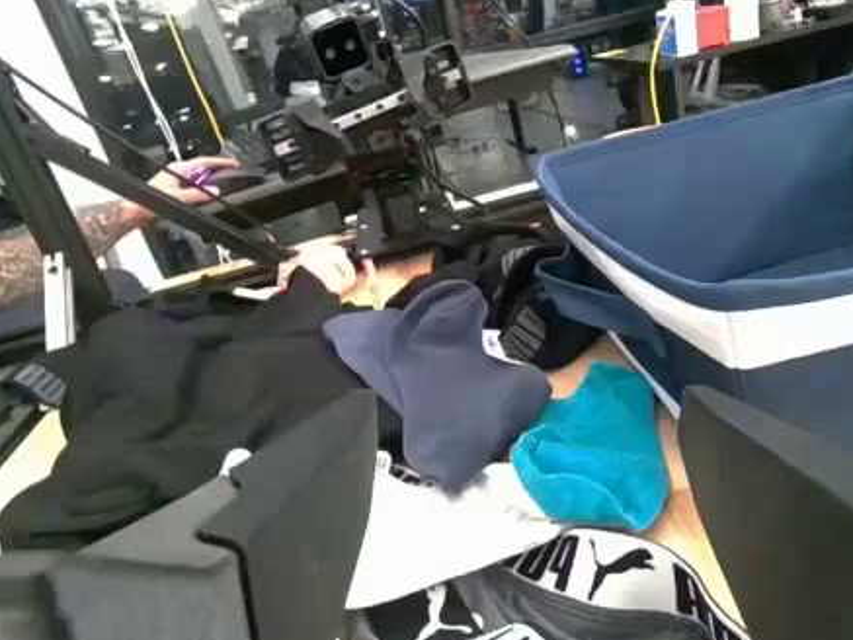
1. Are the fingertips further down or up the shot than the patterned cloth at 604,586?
up
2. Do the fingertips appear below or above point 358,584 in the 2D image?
above
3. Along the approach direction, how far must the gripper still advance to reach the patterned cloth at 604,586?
10.3 centimeters
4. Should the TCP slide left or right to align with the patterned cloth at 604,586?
right
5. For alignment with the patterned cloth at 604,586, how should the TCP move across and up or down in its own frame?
right: 4.0 centimeters / down: 14.1 centimeters
